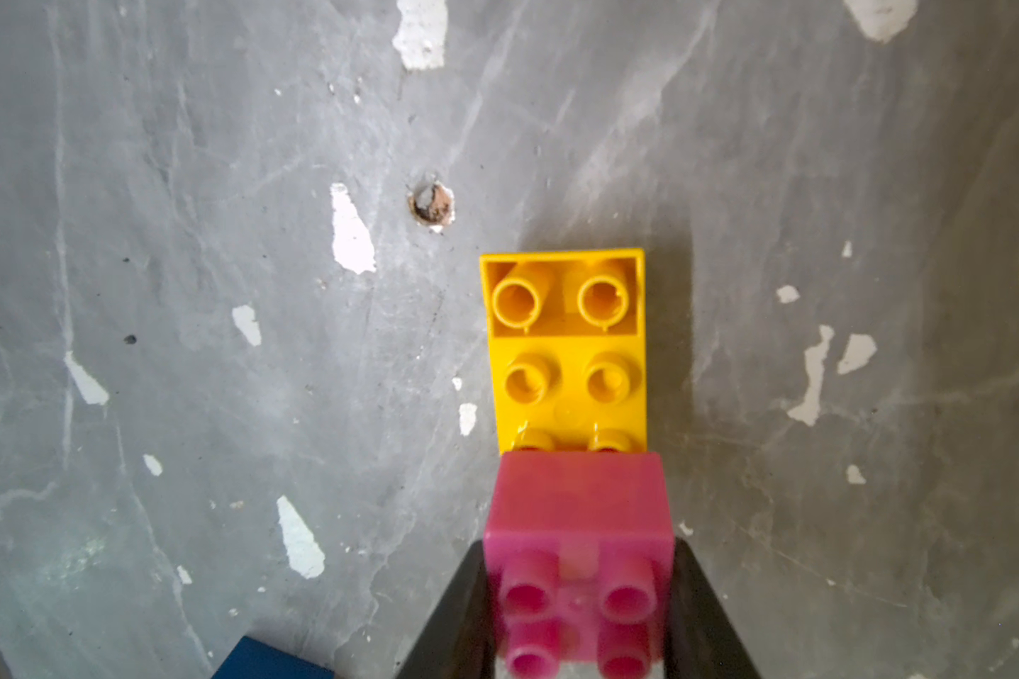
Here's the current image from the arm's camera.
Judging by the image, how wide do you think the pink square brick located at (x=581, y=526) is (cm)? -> around 3.1 cm
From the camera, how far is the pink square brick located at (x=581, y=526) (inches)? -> around 3.1 in
